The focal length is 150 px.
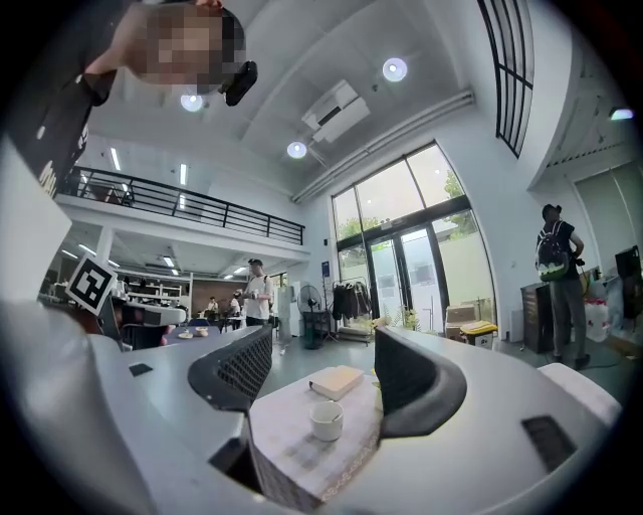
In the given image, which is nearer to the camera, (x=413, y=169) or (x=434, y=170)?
(x=434, y=170)

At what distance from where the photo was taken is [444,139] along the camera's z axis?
7.637ft

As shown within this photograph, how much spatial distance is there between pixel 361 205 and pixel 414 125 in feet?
7.965

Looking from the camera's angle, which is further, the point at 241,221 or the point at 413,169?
the point at 241,221

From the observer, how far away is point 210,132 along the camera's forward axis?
10.724ft

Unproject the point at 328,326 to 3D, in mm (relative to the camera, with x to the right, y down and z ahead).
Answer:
(164, 1841, 3597)

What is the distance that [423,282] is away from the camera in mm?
2658

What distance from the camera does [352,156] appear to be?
11.520 ft

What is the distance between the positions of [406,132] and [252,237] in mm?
4516

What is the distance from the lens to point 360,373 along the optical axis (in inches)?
22.49

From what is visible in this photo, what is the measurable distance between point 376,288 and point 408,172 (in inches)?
115.21

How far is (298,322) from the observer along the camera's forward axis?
3969 millimetres

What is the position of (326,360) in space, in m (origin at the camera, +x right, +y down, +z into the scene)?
(0.077, 1.825, 2.263)

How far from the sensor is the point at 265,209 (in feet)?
14.174

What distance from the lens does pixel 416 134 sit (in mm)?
2748

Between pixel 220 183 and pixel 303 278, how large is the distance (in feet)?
12.303

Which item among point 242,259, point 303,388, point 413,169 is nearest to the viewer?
point 303,388
